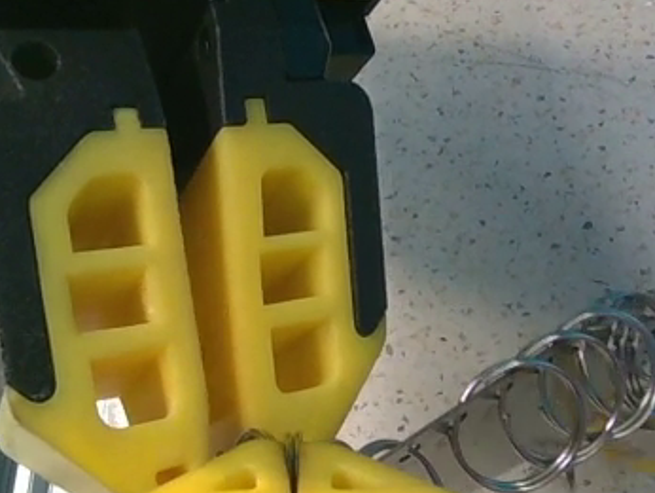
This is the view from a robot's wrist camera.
the spot at <86, 76> distance from viewpoint (centimetres) = 10.0
the spot at <513, 133> distance from viewpoint (centimetres) = 32.2
the spot at <226, 476> distance from viewpoint (centimetres) = 8.2
the spot at <195, 126> distance from viewpoint (centimetres) = 11.3
the spot at <256, 406> distance from viewpoint (centimetres) = 10.7
the spot at <67, 137> distance from viewpoint (centimetres) = 9.6
